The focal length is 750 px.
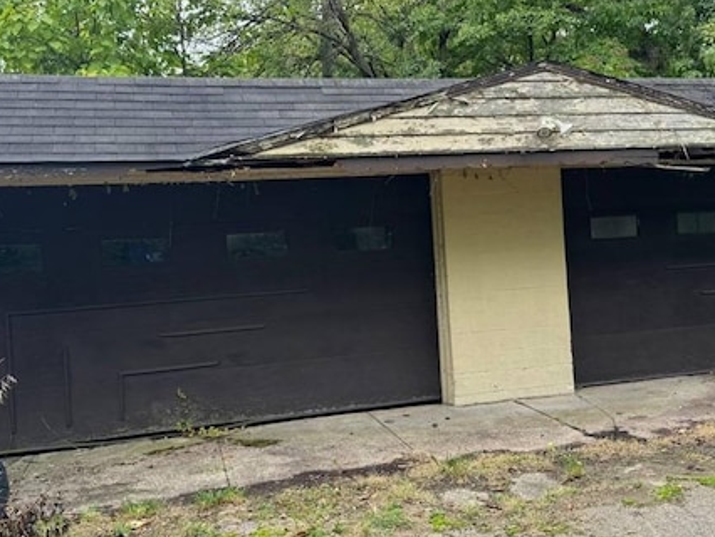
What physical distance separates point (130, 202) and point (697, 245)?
5.69 metres

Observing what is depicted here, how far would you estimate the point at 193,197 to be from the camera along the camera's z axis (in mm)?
6493

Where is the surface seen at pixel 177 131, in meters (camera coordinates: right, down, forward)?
(-1.43, -1.09, 5.96)

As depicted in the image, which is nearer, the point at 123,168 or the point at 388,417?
the point at 123,168

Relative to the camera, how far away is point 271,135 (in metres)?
5.47

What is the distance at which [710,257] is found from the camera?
310 inches

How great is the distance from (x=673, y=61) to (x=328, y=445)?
43.1 feet

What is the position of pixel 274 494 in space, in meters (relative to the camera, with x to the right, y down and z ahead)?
(-0.53, 1.44, 4.87)

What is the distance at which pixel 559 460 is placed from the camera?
207 inches

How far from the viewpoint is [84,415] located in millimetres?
6278

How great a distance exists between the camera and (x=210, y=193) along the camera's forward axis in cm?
654

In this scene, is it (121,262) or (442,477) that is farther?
(121,262)

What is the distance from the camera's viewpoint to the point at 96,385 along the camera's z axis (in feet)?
20.7

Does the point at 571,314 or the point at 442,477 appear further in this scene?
the point at 571,314

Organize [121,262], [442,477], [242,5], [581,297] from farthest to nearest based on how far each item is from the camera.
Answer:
1. [242,5]
2. [581,297]
3. [121,262]
4. [442,477]

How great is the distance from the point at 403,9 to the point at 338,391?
12014mm

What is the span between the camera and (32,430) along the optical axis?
6156 millimetres

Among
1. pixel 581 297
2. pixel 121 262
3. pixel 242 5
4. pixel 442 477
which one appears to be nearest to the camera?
pixel 442 477

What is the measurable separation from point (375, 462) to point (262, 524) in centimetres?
129

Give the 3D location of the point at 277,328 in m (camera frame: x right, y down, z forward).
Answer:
(-0.71, 0.53, 6.75)

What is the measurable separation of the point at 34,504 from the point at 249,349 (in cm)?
242

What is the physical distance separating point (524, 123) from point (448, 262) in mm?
1506

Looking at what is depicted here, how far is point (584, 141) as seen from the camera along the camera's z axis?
6118mm
